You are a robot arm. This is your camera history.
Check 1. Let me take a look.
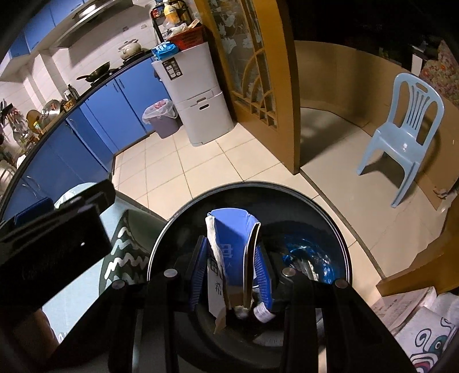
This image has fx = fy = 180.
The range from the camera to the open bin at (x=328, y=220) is 15.7 centimeters.
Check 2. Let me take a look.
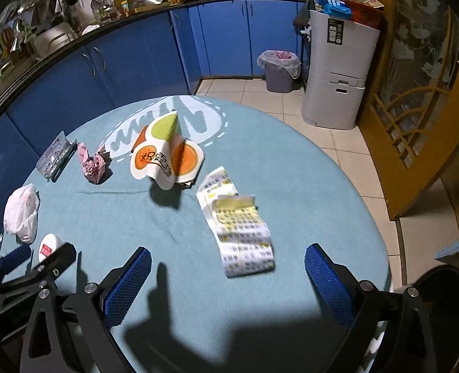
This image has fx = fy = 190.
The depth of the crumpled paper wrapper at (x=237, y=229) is 10.7 centimeters.
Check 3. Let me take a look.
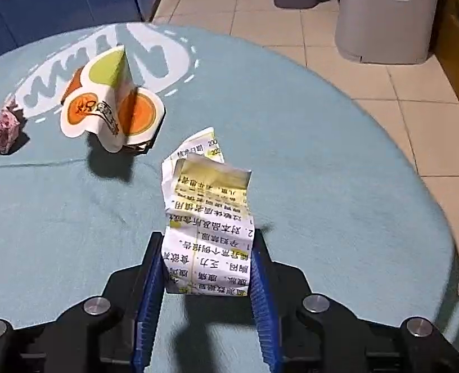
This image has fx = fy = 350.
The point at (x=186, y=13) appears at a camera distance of 145.1 centimeters.
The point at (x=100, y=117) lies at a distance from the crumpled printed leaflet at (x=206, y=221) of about 8.7 centimeters.
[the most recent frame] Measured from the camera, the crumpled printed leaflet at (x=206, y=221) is 11.2 centimeters away.
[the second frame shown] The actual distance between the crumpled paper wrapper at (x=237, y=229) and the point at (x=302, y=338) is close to 8.1 centimeters.
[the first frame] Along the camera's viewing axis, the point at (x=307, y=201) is 17.4 centimeters out.
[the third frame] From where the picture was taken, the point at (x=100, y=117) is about 16.0 centimeters away.
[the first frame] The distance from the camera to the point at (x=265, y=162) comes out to 100.1 centimeters.
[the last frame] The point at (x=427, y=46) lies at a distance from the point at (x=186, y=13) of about 106.1 centimeters.
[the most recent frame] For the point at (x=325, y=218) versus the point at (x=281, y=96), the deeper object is the point at (x=281, y=96).
